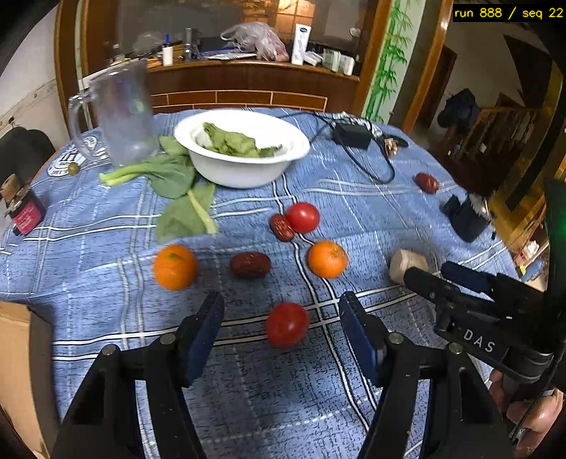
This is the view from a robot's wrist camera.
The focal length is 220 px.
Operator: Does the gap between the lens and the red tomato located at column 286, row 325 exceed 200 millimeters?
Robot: no
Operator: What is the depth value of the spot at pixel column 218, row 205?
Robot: 215 millimeters
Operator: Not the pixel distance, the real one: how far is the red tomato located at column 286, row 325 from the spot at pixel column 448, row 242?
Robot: 253 millimeters
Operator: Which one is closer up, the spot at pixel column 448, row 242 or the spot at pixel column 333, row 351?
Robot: the spot at pixel column 333, row 351
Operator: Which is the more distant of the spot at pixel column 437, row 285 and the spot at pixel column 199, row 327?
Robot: the spot at pixel column 437, row 285
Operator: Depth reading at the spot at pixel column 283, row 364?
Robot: 133 millimeters
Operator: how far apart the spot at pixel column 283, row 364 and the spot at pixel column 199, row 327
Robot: 81 millimeters
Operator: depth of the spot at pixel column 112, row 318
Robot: 127 millimeters
